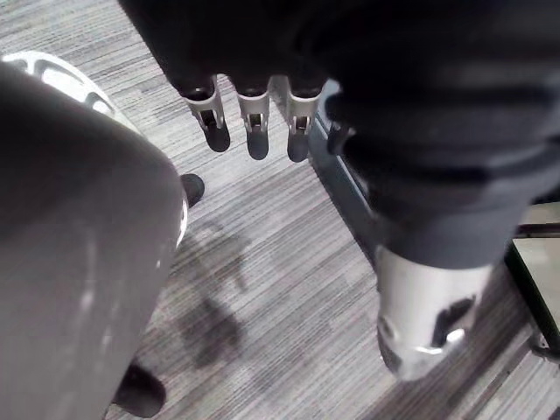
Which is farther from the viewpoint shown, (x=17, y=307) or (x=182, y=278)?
(x=182, y=278)

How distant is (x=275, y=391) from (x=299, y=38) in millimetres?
637

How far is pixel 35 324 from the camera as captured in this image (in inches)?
4.29

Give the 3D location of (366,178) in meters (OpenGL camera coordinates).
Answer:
(0.021, 0.011, -0.073)

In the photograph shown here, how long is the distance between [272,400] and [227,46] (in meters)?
0.64

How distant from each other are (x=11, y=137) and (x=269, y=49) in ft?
0.38

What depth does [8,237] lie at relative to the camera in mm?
103

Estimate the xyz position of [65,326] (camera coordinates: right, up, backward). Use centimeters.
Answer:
(-10.1, -4.9, -12.0)

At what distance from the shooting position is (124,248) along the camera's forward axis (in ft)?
0.48

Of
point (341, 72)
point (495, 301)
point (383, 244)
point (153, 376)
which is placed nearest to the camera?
point (341, 72)

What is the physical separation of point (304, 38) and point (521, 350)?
3.321ft

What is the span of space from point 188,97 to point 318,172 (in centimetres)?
52.0

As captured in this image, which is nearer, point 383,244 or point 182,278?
point 383,244

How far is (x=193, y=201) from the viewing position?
545mm

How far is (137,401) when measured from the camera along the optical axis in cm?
46.2

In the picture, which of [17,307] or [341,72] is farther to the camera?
[17,307]

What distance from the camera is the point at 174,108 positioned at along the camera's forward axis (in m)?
0.56

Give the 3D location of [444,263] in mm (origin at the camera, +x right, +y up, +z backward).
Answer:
(44, -13, -74)

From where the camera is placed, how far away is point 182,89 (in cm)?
10.9

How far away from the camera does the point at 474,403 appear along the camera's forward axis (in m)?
0.67

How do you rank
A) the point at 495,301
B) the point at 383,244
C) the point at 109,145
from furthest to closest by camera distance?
the point at 495,301 > the point at 109,145 > the point at 383,244

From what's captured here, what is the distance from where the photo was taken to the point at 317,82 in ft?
0.34

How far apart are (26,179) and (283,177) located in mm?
507
